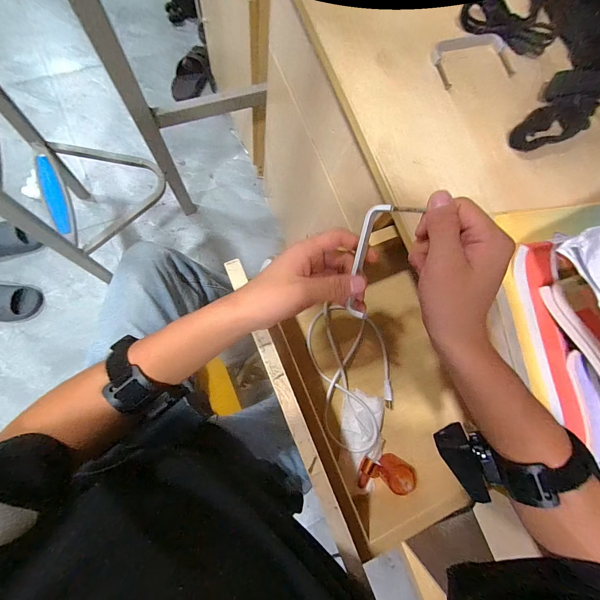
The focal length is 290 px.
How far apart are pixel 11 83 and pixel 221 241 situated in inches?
35.84

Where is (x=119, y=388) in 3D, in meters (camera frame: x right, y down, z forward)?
(-0.154, 0.076, 0.250)

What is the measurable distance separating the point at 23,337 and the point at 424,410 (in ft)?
3.676

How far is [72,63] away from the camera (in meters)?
1.065

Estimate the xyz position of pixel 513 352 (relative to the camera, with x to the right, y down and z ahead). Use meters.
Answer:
(0.217, 0.053, 0.299)

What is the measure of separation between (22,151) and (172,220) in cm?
47.6

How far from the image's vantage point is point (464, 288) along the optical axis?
20.9 centimetres

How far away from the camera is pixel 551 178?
13.77 inches

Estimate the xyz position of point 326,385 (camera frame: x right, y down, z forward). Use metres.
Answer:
(0.039, 0.123, 0.421)

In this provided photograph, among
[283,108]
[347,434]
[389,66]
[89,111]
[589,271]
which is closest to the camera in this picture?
[589,271]

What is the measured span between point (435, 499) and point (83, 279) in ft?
3.650

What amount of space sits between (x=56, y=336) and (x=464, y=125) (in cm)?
116.4

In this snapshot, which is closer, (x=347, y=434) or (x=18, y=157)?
(x=347, y=434)

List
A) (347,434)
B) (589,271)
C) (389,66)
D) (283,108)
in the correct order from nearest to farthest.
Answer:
(589,271) → (389,66) → (347,434) → (283,108)

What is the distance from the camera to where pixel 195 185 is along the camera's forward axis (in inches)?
40.88

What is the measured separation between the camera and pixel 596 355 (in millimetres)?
256

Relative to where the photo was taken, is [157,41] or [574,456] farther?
[157,41]

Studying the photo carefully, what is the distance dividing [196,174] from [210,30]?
1.313 feet

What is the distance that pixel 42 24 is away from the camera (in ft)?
3.478

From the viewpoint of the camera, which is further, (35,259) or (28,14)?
(28,14)

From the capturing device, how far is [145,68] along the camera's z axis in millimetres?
1047

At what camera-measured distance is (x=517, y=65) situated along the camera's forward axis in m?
0.373

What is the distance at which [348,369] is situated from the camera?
0.434 metres
